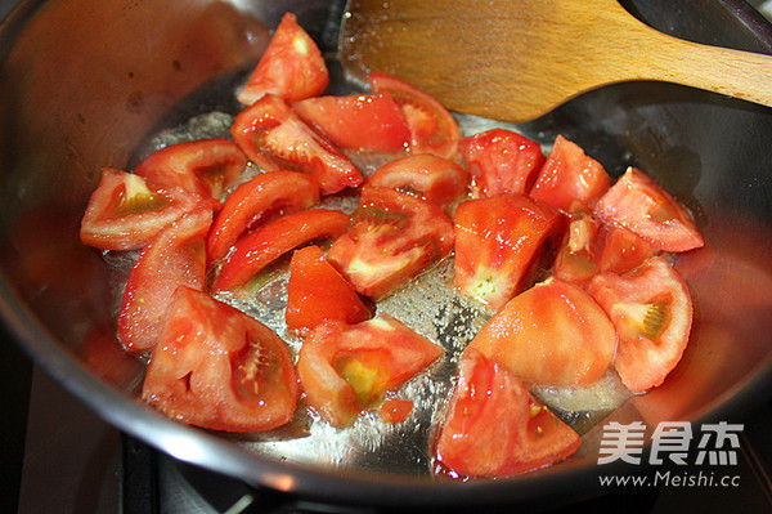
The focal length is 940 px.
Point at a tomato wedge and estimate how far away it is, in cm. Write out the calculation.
Pixel: (220, 367)
Endpoints: (161, 333), (294, 412)
Apparent span = √((294 − 161)² + (412 − 333)²) = 155 px
Physical span ≈ 4.8 cm
Distance = focal length × physical span / apparent span = 940 × 4.8 / 155 = 29.1 cm
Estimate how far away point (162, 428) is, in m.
0.247
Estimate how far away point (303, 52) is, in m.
0.408
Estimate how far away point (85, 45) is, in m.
0.365
